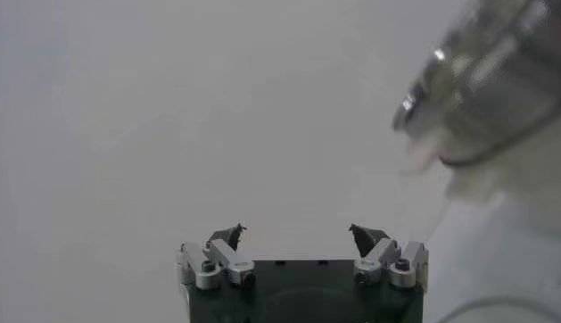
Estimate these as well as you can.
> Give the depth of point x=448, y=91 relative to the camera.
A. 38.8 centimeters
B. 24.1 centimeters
B
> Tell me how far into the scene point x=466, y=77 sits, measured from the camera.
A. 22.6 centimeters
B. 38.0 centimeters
A
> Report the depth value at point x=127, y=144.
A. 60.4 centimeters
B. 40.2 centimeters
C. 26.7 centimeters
A
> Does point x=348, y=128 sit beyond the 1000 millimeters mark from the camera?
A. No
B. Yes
A
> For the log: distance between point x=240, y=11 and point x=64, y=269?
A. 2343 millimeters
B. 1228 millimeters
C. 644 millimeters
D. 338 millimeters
C
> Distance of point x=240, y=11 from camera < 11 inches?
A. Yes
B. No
B
